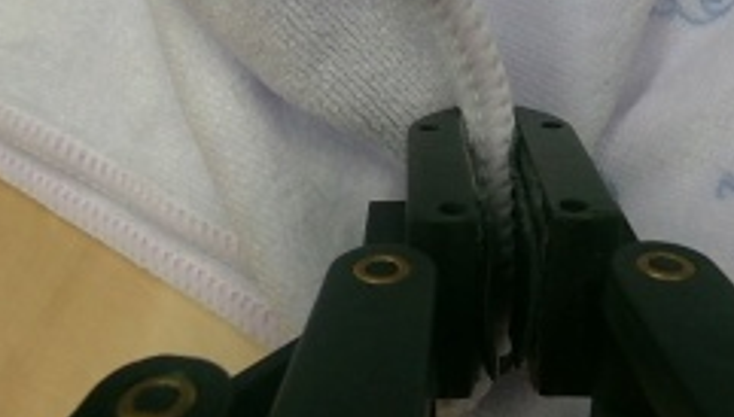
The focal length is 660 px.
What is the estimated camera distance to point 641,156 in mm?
106

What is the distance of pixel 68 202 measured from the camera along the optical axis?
146 mm

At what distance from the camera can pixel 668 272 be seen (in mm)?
73

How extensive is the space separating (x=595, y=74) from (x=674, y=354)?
0.07 metres

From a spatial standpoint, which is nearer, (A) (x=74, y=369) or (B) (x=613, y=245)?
(B) (x=613, y=245)

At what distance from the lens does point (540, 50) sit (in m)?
0.12

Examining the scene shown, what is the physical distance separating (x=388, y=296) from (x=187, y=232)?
0.215 feet

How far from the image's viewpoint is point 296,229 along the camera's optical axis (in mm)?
114

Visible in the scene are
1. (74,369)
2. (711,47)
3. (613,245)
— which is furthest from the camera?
(74,369)

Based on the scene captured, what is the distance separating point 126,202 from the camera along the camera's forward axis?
0.461 feet

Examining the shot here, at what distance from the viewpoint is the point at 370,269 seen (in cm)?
7.8

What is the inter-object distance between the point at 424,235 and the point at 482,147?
3.0cm

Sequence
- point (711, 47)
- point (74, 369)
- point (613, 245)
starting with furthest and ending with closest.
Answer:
point (74, 369)
point (711, 47)
point (613, 245)

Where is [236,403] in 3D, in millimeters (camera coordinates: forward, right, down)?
(65, -12, 18)

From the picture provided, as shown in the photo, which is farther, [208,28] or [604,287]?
[208,28]

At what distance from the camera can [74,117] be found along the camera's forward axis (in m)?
0.14

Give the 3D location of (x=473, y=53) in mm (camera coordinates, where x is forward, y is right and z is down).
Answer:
(107, 18, -26)

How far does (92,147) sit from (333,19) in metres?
0.06

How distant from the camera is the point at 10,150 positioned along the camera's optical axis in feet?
0.51

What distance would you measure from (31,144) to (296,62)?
67 mm

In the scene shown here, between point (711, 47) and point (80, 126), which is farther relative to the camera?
point (80, 126)

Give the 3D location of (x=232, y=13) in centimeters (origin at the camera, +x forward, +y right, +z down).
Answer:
(13.1, -2.6, -3.8)
